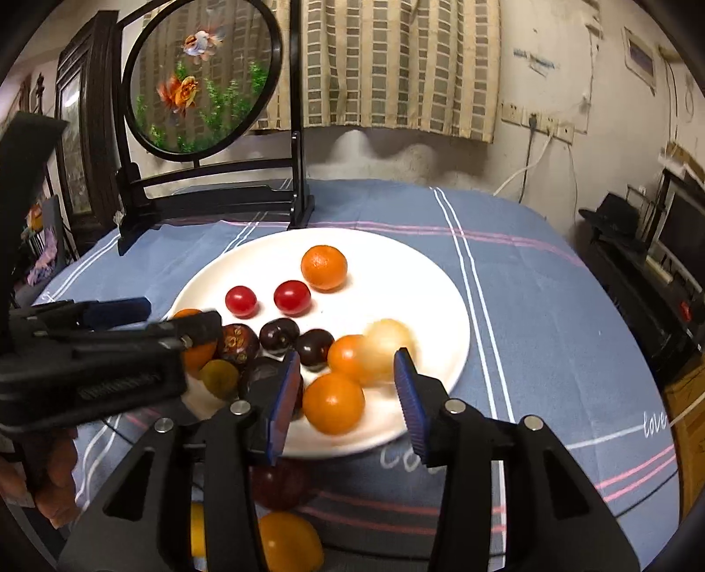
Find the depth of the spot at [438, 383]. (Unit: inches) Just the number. 3.7
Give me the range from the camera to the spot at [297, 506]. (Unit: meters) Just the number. 0.112
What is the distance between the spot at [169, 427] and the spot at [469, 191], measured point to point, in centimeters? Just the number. 55.8
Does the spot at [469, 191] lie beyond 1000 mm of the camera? no
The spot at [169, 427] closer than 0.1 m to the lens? yes
